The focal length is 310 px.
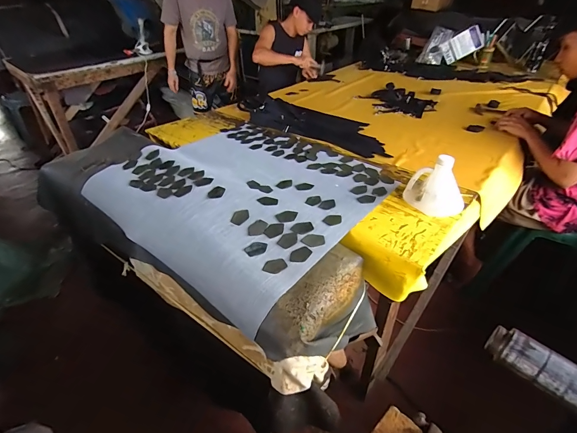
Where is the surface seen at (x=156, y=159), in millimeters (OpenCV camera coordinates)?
(-436, -189, 1036)

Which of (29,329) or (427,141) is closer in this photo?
(427,141)

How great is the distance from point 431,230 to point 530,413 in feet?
3.104

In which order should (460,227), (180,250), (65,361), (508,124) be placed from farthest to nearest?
(65,361) > (508,124) > (460,227) > (180,250)

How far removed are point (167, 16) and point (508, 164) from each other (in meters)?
2.469

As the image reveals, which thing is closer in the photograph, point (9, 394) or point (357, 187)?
point (357, 187)

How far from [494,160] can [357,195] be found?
599mm

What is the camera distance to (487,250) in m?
1.533

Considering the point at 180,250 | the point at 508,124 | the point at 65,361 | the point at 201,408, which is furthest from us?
the point at 65,361

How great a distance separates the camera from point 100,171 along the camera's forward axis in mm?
1030

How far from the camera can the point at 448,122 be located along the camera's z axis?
1412 millimetres

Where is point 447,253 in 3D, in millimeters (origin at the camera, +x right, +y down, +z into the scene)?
(565, 133, 1113)

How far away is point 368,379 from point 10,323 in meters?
1.759

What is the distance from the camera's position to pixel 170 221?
2.680 ft

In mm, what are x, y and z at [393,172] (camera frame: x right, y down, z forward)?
(353, -149, 1056)

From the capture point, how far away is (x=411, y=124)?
1.383 m

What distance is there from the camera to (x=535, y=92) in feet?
5.590

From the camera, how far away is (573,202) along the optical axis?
1.191 m

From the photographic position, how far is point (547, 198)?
1.258 m

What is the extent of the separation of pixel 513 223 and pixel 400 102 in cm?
77.9

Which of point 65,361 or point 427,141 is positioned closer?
point 427,141

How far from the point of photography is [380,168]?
107.2 cm

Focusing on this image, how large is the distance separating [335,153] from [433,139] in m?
0.428
